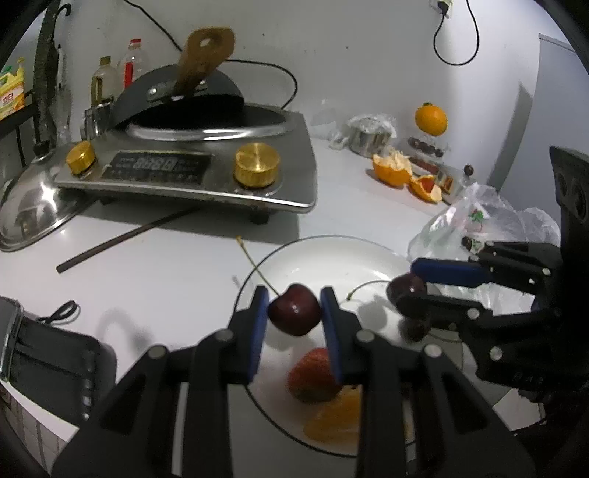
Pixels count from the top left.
closer one (the white plate @ (324, 254), the orange @ (431, 120))	the white plate
closer: the dark cherry @ (293, 310) or the chopstick @ (124, 237)	the dark cherry
the induction cooker @ (191, 166) depth estimate	19 centimetres
